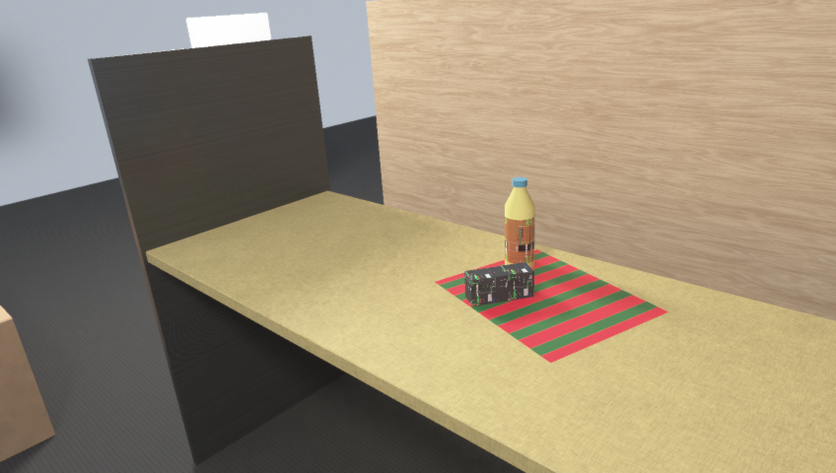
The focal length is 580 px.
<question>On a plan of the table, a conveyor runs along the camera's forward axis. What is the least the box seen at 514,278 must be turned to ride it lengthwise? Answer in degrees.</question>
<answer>80 degrees</answer>
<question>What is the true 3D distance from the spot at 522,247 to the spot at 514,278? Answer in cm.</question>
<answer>13.0cm</answer>
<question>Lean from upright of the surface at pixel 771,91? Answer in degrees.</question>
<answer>0 degrees</answer>
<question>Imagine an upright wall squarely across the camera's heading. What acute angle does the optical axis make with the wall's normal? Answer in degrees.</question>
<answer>22 degrees</answer>
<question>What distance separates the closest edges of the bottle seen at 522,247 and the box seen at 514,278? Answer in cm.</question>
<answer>7.4cm</answer>
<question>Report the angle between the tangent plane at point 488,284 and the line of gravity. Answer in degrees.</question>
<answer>0 degrees</answer>
